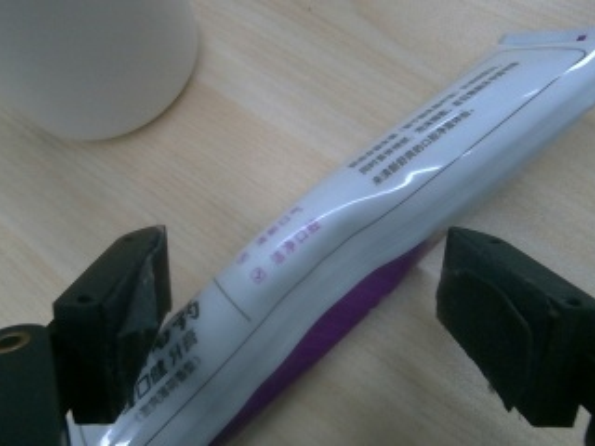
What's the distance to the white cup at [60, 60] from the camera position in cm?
9.6 cm
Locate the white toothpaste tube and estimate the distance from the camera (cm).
[357, 231], 9.5 cm
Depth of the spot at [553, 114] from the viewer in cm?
10.1 cm
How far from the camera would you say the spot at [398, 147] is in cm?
10.1 cm
